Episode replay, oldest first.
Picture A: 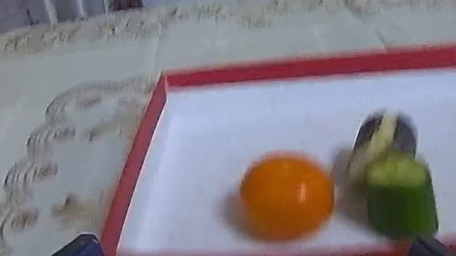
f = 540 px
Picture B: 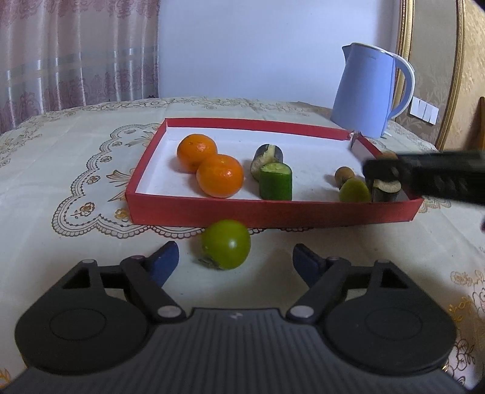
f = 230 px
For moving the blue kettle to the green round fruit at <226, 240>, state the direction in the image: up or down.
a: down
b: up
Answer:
a
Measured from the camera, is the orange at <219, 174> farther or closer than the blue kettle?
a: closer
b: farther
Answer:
a
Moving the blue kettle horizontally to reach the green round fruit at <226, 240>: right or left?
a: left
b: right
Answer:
a
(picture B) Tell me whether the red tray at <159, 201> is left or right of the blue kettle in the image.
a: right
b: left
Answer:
b
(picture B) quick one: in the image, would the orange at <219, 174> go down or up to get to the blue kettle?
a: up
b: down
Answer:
a
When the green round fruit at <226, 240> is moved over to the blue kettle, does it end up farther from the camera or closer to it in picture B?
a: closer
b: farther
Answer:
b
